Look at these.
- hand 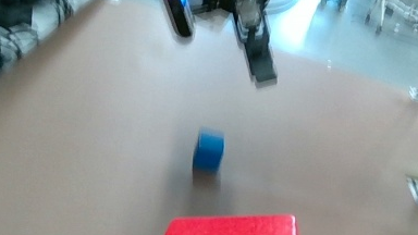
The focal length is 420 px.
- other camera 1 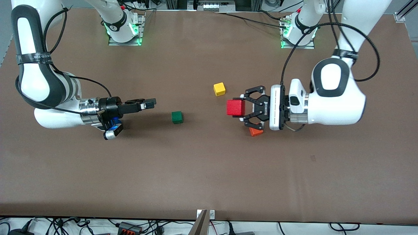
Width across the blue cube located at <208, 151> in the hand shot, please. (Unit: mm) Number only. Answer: 54
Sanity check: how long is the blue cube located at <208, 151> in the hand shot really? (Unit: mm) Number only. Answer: 84
